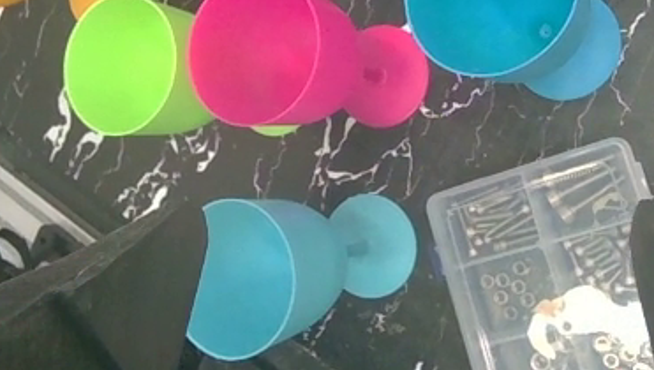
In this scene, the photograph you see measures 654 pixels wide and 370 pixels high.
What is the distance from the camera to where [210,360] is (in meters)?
0.64

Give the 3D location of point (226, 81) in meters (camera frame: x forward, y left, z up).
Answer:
(0.446, 0.056, 0.060)

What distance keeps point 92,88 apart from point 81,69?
0.01 m

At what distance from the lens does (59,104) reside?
2.339 ft

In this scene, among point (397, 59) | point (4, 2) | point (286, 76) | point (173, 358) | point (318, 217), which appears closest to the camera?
point (173, 358)

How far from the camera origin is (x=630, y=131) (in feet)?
1.54

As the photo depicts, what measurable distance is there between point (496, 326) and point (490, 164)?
110 mm

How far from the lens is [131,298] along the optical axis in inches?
4.72

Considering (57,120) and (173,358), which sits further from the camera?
(57,120)

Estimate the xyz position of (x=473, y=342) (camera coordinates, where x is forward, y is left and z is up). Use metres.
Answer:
(0.484, -0.093, -0.099)

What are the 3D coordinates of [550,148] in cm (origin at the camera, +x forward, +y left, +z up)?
(49.6, -14.9, 2.4)

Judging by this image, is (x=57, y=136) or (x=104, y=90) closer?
(x=104, y=90)

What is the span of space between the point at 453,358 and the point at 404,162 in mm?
140

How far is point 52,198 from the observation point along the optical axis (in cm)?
72.2

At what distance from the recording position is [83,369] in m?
0.10

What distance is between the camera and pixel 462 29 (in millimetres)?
406

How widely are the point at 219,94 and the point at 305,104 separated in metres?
0.06

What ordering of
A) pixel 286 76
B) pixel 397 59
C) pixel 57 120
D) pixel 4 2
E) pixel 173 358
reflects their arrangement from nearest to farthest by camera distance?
pixel 173 358 → pixel 286 76 → pixel 397 59 → pixel 4 2 → pixel 57 120

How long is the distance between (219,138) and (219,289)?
197 mm

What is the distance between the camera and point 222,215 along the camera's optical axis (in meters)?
0.43

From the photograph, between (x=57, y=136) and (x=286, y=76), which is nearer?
(x=286, y=76)

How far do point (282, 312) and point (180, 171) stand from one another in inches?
8.84

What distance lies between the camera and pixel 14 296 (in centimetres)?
10.1
